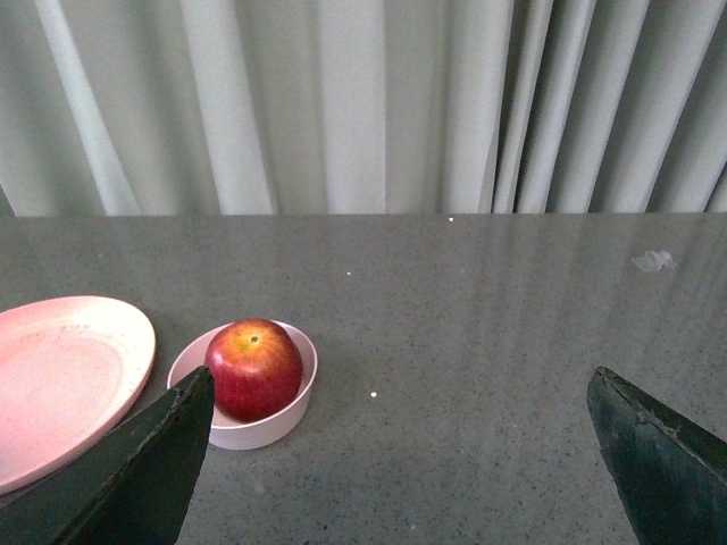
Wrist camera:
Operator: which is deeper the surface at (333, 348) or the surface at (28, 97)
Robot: The surface at (28, 97), it's more distant.
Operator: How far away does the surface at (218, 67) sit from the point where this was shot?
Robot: Close to 59.1 centimeters.
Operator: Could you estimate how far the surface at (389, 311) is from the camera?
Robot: Maybe 50.2 centimeters.
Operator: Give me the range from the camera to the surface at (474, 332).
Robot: I'd estimate 47.1 centimeters.
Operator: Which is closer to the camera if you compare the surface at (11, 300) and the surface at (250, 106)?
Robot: The surface at (11, 300) is nearer.
